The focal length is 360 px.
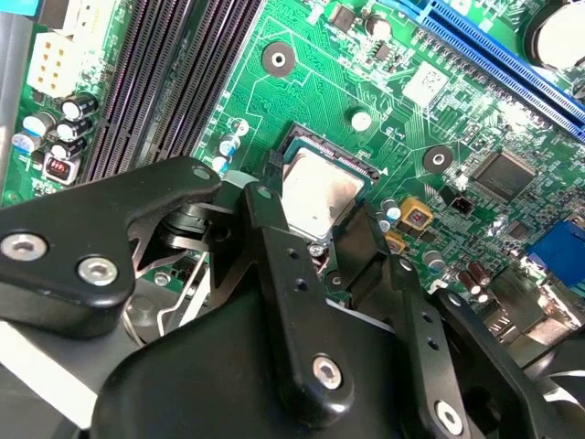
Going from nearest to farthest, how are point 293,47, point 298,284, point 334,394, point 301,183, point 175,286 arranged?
point 334,394 → point 298,284 → point 293,47 → point 301,183 → point 175,286

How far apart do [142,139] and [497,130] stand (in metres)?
0.140

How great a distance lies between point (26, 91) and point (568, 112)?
0.202 m

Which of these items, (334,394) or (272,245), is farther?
(272,245)

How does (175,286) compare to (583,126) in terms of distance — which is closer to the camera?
(583,126)

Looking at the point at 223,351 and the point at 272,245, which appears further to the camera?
the point at 272,245

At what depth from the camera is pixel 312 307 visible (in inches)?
2.97

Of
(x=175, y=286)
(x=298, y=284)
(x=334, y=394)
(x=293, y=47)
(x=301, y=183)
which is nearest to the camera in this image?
(x=334, y=394)

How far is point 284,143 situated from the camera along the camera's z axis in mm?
144

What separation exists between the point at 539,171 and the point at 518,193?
0.012 meters

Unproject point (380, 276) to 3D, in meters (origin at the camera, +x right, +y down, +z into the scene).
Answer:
(0.030, 0.020, 0.119)

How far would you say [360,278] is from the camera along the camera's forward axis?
130 mm

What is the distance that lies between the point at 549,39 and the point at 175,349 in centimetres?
14.5

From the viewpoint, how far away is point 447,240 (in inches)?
6.60

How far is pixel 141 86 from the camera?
130mm

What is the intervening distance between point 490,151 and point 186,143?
4.79 inches

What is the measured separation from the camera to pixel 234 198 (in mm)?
115

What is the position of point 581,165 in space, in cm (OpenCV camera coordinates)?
(12.0, -2.2, 14.7)

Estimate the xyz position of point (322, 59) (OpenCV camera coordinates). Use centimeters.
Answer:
(1.1, -5.6, 12.9)

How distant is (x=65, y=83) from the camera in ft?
0.416

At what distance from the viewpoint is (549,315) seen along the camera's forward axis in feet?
0.489

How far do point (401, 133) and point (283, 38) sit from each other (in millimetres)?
57

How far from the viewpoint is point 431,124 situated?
5.52 inches
